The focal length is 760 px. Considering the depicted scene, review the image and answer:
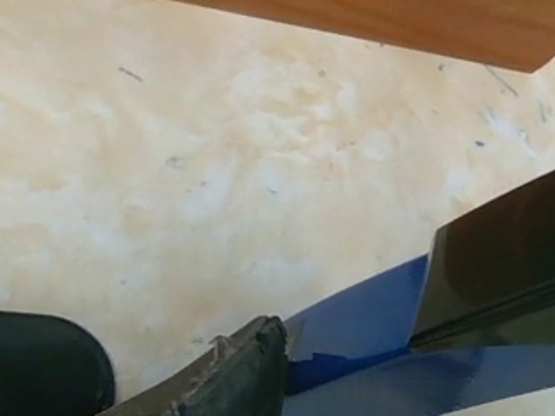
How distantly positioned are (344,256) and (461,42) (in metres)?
0.108

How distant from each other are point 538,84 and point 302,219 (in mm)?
143

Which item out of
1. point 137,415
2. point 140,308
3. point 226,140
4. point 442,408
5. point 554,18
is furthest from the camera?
point 554,18

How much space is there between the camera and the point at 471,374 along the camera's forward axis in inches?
4.68

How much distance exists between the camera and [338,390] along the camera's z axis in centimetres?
13.8

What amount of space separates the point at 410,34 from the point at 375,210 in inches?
3.00

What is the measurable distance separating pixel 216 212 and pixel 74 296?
48 mm

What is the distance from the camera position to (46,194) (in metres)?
0.221

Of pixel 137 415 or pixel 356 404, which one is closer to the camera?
pixel 137 415

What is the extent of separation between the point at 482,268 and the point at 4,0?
0.181 m

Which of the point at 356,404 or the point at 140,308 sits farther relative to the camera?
the point at 140,308

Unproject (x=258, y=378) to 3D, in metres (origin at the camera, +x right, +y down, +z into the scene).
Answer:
(-0.003, 0.028, 0.128)

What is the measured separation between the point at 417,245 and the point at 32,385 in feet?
0.500

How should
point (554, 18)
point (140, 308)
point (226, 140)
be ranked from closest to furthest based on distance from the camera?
1. point (140, 308)
2. point (226, 140)
3. point (554, 18)

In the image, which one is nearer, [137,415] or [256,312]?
[137,415]

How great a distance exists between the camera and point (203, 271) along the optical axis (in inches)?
9.00

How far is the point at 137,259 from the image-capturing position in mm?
223

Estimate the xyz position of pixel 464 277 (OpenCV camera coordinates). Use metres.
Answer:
(0.029, 0.011, 0.114)

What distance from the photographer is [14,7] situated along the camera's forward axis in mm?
241

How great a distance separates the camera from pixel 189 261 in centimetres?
22.9

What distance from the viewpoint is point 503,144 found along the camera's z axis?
299 mm

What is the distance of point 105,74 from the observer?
0.798 ft

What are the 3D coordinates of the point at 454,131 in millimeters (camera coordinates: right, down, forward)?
(69, -30, 290)
